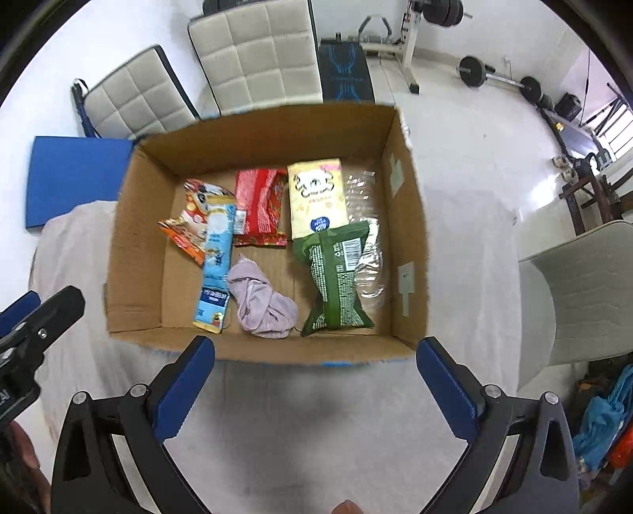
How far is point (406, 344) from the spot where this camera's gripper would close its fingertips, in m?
0.119

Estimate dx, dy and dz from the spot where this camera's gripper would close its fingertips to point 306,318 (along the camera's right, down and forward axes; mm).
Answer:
(-11, 20, 141)

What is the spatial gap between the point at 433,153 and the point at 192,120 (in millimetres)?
1125

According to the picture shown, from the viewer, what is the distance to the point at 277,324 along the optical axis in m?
0.238

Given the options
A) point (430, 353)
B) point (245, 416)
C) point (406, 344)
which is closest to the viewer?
point (430, 353)

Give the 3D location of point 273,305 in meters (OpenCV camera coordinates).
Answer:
(-0.042, 0.038, 0.239)

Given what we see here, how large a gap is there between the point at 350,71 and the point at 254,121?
1.232 meters

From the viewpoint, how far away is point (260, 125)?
0.238 m

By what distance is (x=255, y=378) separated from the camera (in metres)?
0.265

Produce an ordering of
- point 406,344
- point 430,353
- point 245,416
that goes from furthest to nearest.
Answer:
point 245,416 > point 406,344 > point 430,353

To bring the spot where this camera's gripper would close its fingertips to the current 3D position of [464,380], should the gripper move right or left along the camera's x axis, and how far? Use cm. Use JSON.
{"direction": "right", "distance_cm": 5.4}

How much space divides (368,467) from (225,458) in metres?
0.190

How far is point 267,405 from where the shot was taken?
25.7cm

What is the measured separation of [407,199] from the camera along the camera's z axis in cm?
21.4

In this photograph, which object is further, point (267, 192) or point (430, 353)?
point (267, 192)

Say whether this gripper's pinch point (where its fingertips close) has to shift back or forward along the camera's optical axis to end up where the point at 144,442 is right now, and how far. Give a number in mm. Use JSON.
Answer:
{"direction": "back", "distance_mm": 87}

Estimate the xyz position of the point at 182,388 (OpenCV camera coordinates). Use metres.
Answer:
(-0.051, 0.046, 0.075)

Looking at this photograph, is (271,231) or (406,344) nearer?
(406,344)

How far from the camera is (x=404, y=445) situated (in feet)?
0.762

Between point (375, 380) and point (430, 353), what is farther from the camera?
point (375, 380)

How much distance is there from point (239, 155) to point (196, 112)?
65.0 cm

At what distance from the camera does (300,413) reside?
0.830 ft

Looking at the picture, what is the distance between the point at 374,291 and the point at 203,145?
0.277 m

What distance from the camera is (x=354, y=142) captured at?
266 millimetres

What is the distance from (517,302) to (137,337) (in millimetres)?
486

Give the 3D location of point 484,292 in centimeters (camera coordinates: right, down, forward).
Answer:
(22.1, 3.2, 26.5)

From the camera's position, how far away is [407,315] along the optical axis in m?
0.218
